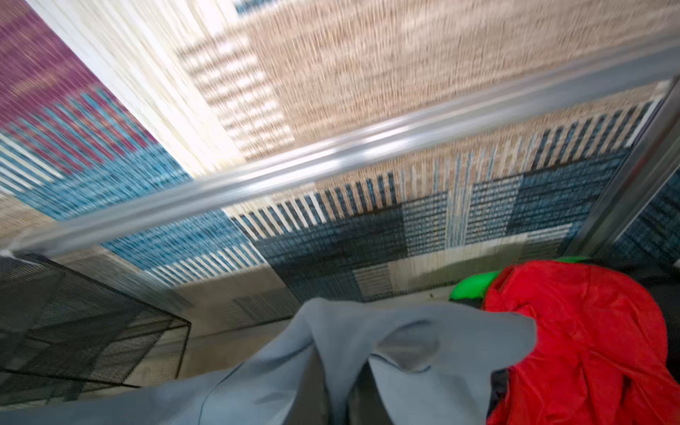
The image puts the spot at pixel (558, 242) at a depth of 448 millimetres.
The range from the camera to the spot at pixel (90, 232) is 306 millimetres.
The depth at the spot at pixel (531, 50) is 225 millimetres.
The camera sees the spot at pixel (227, 22) at a depth of 193 millimetres.
From the camera, the spot at pixel (571, 217) is more distant than the spot at pixel (219, 176) by 124 millimetres.
Seen from the camera, the spot at pixel (330, 199) lies at a depth of 347 millimetres.
